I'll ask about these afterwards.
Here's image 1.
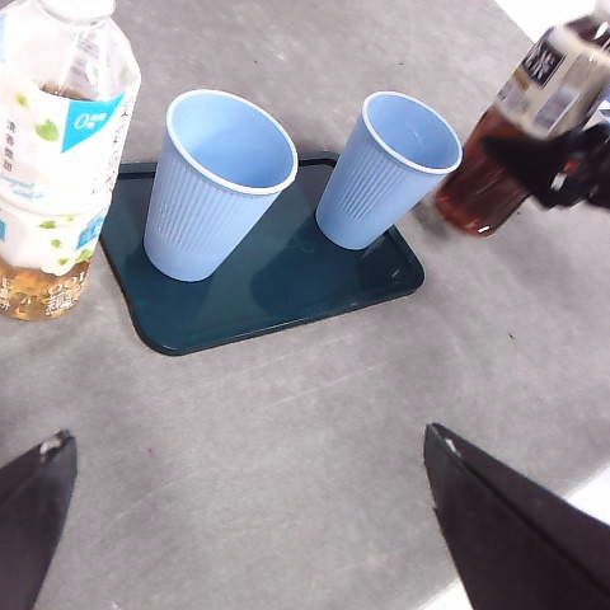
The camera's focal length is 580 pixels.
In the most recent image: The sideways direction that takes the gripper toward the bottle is left.
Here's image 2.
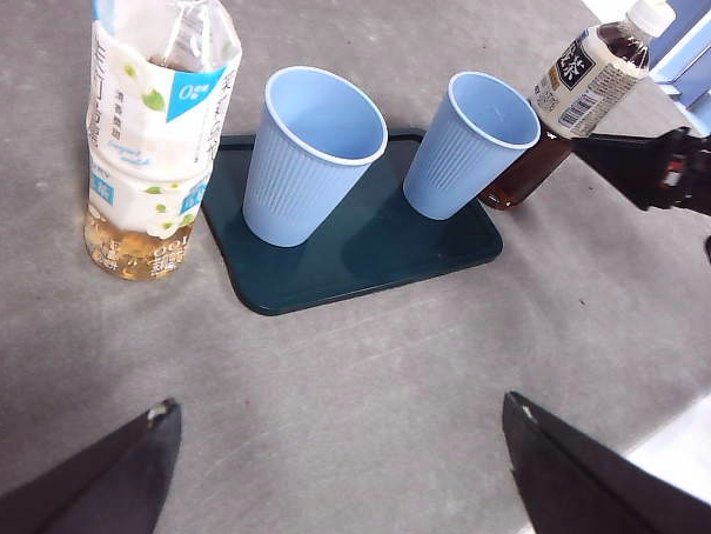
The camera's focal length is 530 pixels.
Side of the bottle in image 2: right.
